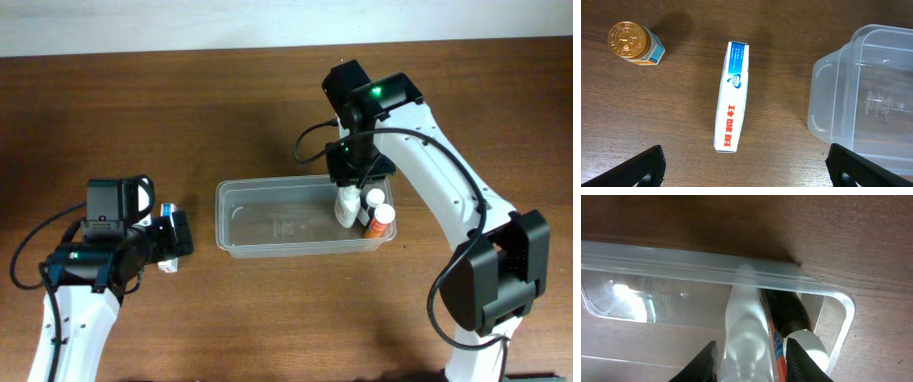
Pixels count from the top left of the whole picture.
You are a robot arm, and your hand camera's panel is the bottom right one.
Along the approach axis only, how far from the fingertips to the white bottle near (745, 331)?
1.6 centimeters
